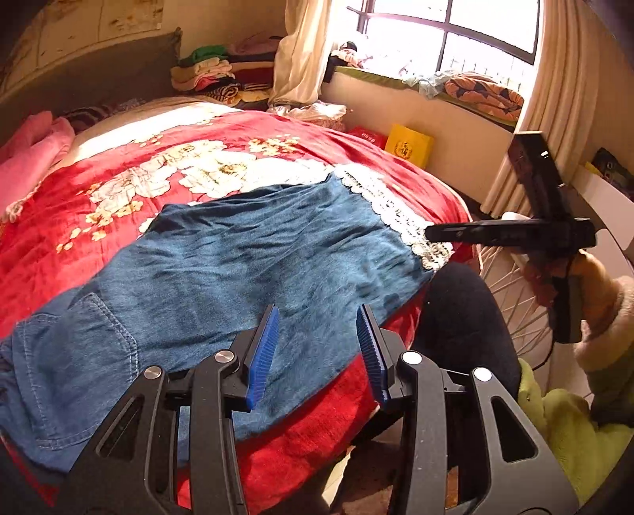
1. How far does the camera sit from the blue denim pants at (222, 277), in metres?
Close to 0.193 metres.
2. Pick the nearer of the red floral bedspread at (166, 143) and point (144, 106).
the red floral bedspread at (166, 143)
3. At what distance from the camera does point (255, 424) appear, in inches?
Its depth is about 5.1 inches.
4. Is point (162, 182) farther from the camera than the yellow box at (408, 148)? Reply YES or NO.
NO.
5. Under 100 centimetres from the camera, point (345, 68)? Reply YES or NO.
NO.
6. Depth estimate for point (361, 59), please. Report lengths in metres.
About 1.519 metres from the camera.
